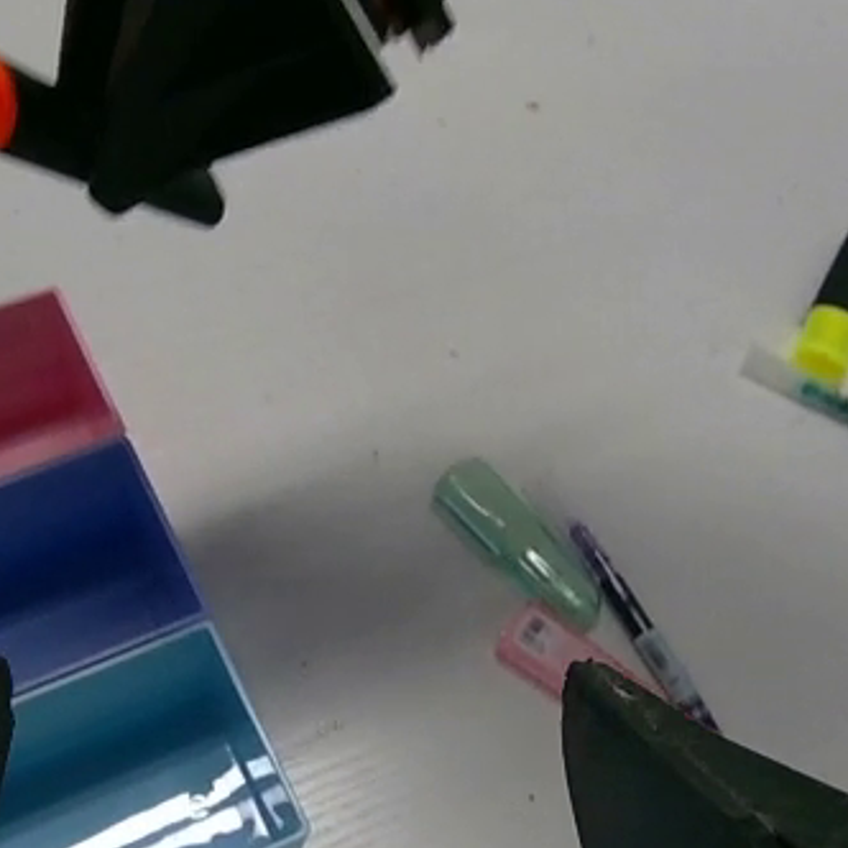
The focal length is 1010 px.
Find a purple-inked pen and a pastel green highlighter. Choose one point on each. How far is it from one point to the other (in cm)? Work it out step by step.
Purple-inked pen: at (670, 673), depth ≈ 38.9 cm
Pastel green highlighter: at (481, 507), depth ≈ 41.4 cm
Gap in the image plane ≈ 9.6 cm
Depth gap = 41.4 - 38.9 = 2.5 cm
Total distance = sqrt(gap in the image plane^2 + depth gap^2) = sqrt(9.6^2 + 2.5^2) = 9.9 cm
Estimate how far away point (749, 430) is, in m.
0.46
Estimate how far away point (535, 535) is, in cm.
40.9
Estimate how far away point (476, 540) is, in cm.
41.4
